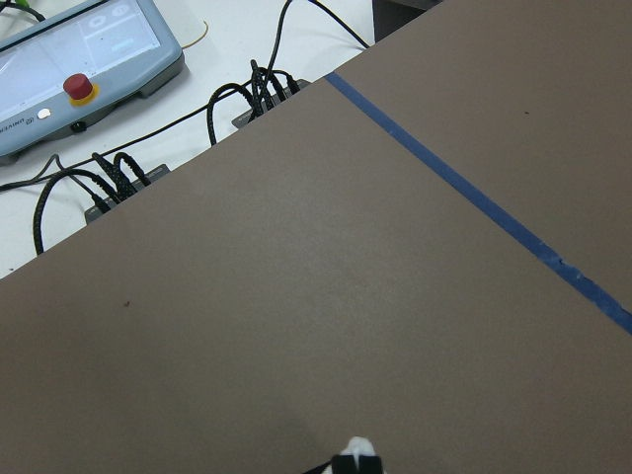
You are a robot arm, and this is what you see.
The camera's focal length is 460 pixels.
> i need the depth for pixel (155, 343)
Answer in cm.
26.9 cm, roughly.
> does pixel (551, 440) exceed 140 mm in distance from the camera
yes
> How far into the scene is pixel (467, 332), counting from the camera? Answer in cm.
24.4 cm from the camera.
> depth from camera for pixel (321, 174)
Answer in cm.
About 31.9 cm.
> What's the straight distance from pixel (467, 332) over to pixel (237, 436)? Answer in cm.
Looks like 13.2 cm.
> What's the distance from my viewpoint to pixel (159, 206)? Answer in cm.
Approximately 32.8 cm.
